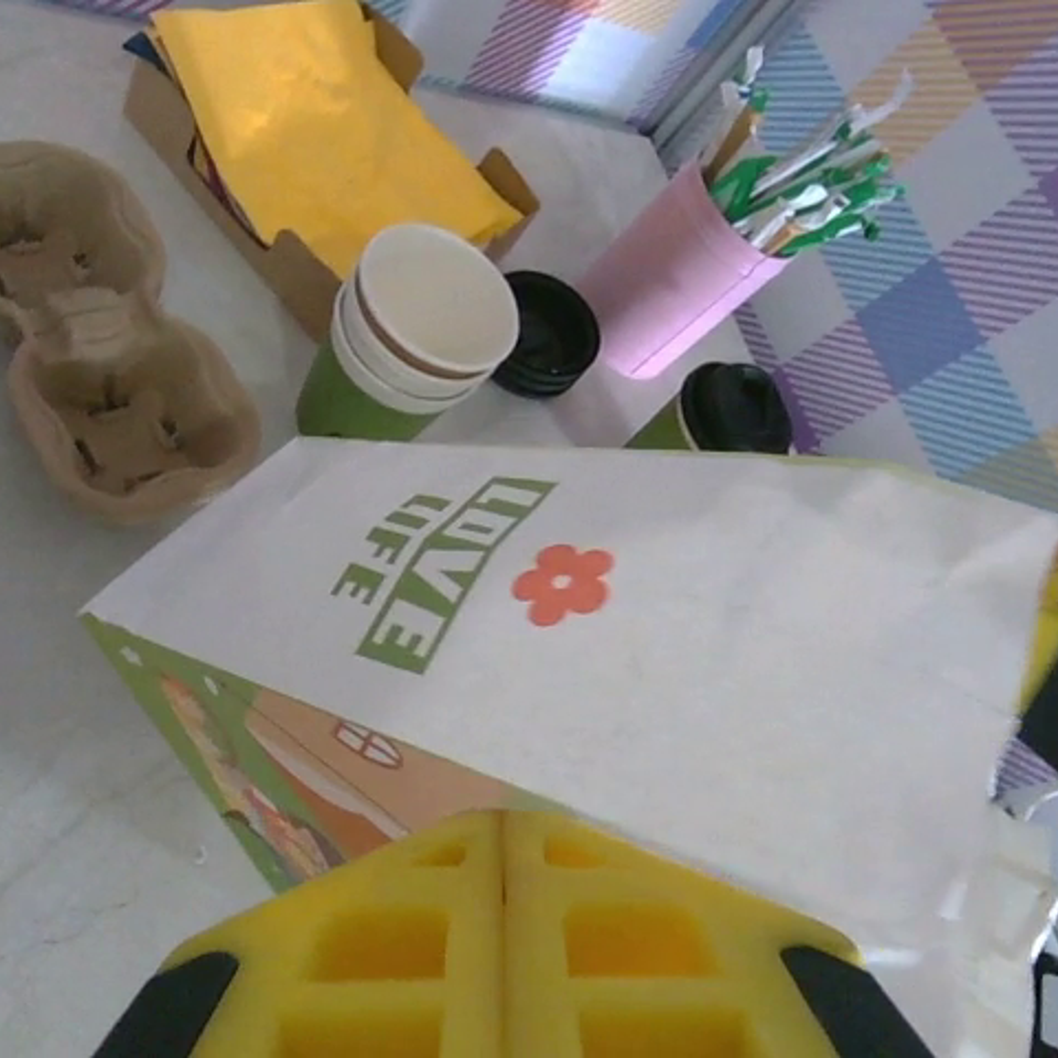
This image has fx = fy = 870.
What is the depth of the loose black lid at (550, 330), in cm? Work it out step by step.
Actual size: about 9.0 cm
Edge pixels: (541, 397), (557, 279)
Size in the image = sqrt((557 - 541)^2 + (397 - 279)^2) = 119 px
Distance = focal length * actual size / size in the image = 870 * 9.0 / 119 = 65.8 cm
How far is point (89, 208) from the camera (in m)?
0.465
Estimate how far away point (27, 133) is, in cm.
51.3
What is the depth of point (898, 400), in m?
0.780
